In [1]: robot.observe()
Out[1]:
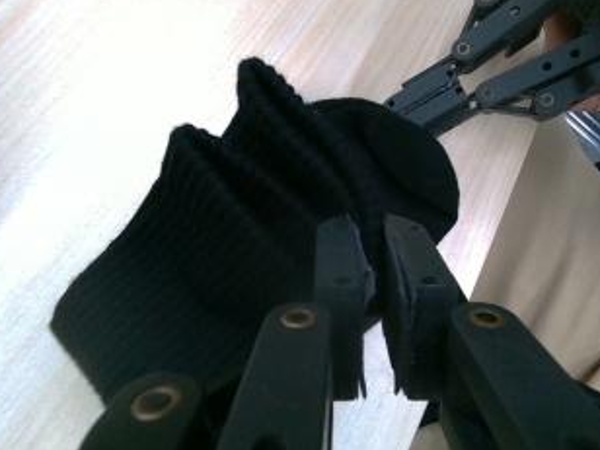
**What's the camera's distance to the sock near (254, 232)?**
12.2 centimetres

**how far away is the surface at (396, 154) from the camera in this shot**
17.1 centimetres

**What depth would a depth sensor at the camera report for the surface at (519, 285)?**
30.3 centimetres

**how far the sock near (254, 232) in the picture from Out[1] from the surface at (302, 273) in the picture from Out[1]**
1.8 centimetres

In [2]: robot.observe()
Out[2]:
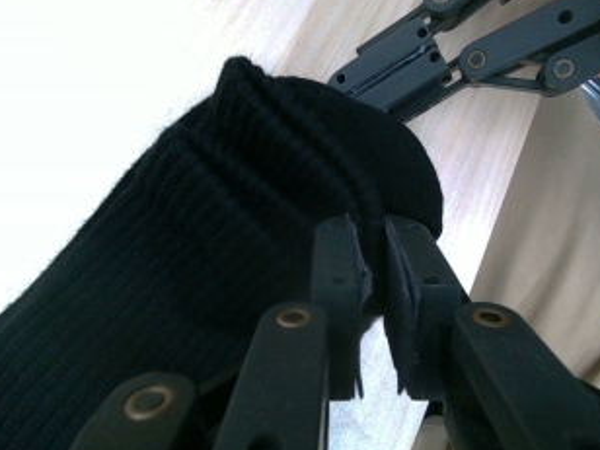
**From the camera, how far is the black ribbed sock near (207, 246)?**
10.1 centimetres

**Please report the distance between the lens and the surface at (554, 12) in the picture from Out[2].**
10.9 centimetres

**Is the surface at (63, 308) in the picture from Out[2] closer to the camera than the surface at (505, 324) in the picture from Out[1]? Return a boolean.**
False

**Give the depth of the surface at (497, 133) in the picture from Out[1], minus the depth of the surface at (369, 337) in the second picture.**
7.6 centimetres

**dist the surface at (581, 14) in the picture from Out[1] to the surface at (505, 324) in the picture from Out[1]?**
15.5 centimetres

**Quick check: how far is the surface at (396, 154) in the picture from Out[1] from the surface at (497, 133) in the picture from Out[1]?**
8.9 centimetres

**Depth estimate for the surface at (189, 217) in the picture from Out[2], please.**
10.1 centimetres

